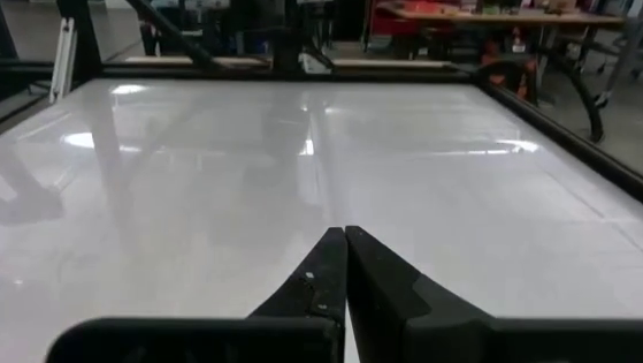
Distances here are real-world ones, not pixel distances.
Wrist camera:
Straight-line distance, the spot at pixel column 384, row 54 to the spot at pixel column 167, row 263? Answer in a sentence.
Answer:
From the spot at pixel column 384, row 54 to the spot at pixel column 167, row 263 it is 3392 millimetres.
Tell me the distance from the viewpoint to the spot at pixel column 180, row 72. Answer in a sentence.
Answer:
From where the picture was taken, the spot at pixel column 180, row 72 is about 662 millimetres away.
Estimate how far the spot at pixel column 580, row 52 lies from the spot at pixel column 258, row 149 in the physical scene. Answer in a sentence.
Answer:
The spot at pixel column 258, row 149 and the spot at pixel column 580, row 52 are 4032 millimetres apart.
